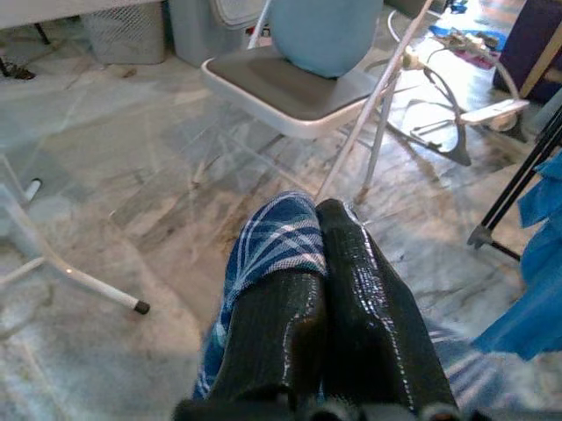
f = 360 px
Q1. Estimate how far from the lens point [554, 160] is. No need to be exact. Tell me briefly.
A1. Approximately 52 centimetres.

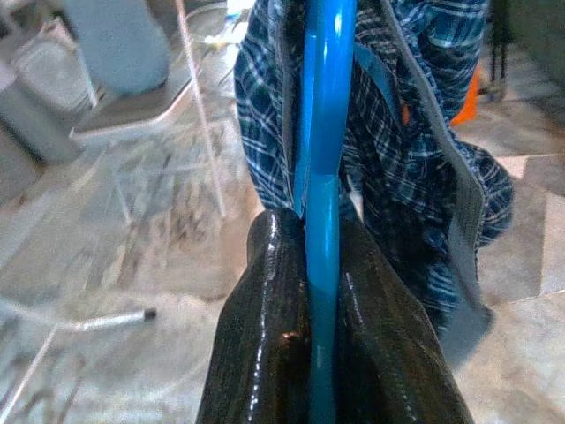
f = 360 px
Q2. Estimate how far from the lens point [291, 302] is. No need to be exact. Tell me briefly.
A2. Approximately 6 centimetres.

